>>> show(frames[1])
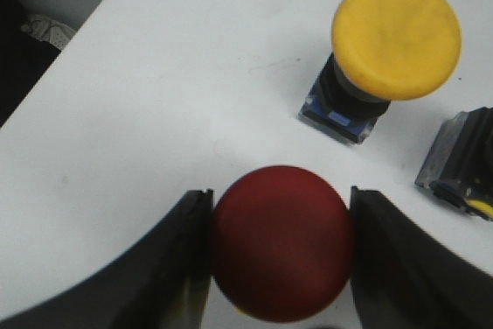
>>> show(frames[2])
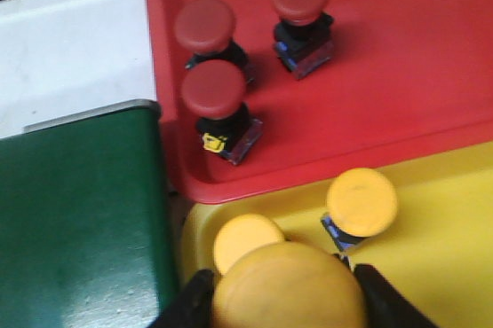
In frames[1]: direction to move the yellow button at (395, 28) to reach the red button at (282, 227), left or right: left
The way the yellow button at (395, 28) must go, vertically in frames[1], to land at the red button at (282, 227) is down.
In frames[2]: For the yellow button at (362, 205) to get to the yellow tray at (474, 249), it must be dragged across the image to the right.
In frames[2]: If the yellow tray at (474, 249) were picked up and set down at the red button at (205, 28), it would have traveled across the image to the left.
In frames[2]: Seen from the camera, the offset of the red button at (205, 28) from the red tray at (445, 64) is 17 centimeters to the left, 1 centimeter up and 6 centimeters back.
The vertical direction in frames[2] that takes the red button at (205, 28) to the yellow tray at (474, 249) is down.
